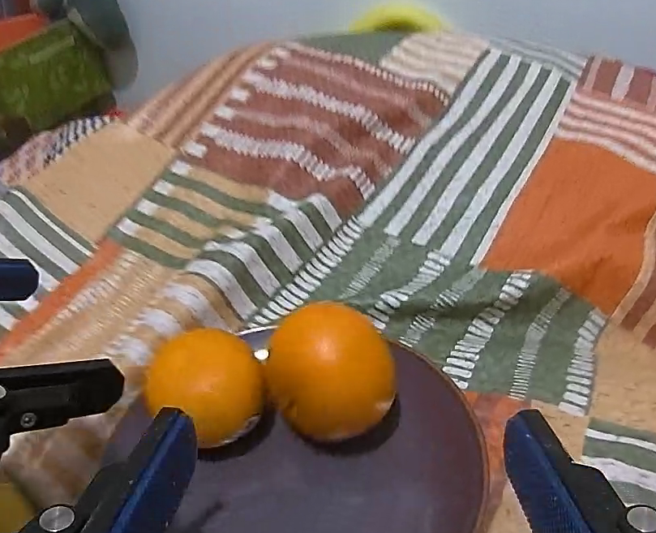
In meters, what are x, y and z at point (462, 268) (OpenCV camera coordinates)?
(0.095, 0.001, 0.345)

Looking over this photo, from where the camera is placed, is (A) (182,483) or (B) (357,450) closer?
(A) (182,483)

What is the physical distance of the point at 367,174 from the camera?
417 millimetres

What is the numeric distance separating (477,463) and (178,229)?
29.9cm

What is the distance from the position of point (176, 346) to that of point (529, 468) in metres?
0.20

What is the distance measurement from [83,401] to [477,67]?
0.49 meters

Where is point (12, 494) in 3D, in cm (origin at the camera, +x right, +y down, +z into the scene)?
(-17.0, 11.8, 20.8)

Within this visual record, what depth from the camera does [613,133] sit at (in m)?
0.41

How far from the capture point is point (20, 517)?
0.19 meters

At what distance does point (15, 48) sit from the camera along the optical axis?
1.13m

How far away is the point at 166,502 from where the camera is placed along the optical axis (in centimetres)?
9.2

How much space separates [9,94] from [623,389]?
152.0 cm

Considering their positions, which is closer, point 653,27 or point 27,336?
point 27,336

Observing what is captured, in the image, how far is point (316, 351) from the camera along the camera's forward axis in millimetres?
228

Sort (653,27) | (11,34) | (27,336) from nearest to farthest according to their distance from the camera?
1. (27,336)
2. (653,27)
3. (11,34)

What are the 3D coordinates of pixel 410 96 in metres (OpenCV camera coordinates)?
(0.078, -0.165, 0.460)

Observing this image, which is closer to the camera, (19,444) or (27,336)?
(19,444)

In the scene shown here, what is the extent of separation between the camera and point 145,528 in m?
0.08

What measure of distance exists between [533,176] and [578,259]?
0.337 ft

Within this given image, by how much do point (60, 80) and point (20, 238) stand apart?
1.21 meters

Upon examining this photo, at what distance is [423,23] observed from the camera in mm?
1130

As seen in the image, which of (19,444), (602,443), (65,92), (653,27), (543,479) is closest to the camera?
(543,479)

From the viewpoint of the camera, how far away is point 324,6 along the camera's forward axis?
119.6 centimetres
